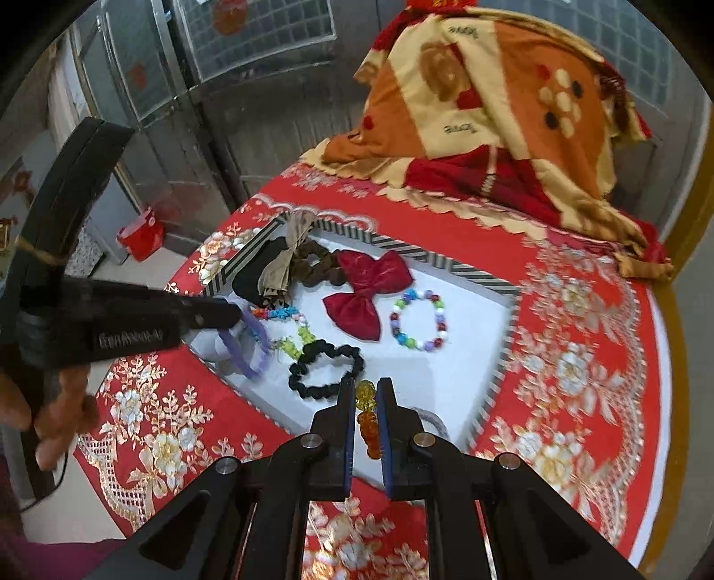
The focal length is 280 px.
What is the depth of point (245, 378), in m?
0.269
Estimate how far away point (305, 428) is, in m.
0.235
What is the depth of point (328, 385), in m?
0.247
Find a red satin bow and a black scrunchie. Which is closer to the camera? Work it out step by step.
Red satin bow: at (370, 276), depth: about 29.9 cm
Black scrunchie: at (311, 351), depth: about 25.6 cm
Comparison: 25.6 < 29.9
Closer: black scrunchie
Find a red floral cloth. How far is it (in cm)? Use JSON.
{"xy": [576, 408], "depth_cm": 20.8}
